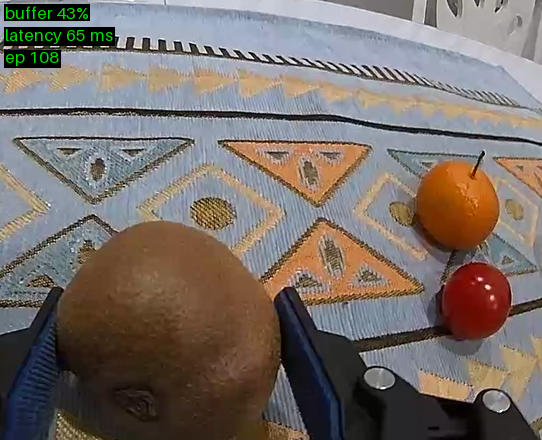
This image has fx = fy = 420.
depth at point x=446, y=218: 8 inches.
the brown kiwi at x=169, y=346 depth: 3 inches.
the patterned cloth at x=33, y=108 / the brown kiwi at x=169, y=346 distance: 7 inches.
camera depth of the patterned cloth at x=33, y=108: 7 inches.
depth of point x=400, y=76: 13 inches.
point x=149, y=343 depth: 3 inches.
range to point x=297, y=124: 9 inches.
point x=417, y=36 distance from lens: 18 inches.
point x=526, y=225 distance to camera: 10 inches.
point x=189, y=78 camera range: 9 inches.
